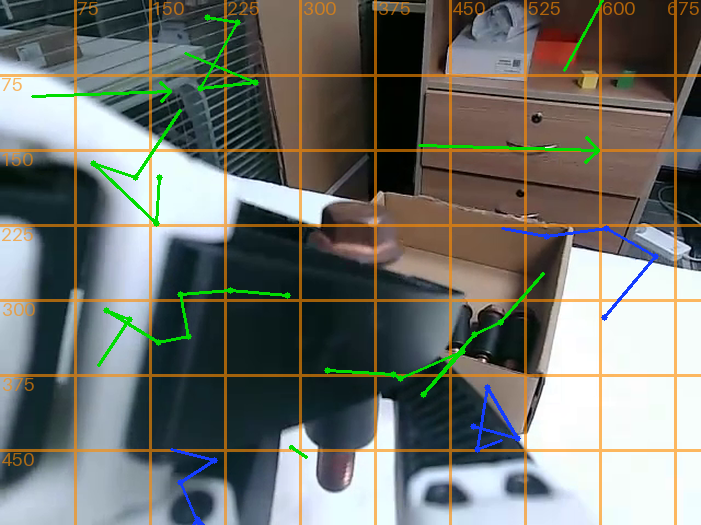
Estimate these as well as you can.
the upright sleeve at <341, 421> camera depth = 12.8 centimeters
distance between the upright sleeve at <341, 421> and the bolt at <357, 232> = 5.7 centimeters
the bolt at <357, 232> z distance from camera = 9.8 centimeters
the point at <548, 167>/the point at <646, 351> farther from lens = the point at <548, 167>
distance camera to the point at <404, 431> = 9.4 centimeters
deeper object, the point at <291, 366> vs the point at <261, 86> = the point at <261, 86>
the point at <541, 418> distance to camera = 29.5 centimeters
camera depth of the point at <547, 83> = 107.7 centimeters
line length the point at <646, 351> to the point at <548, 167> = 86.3 centimeters
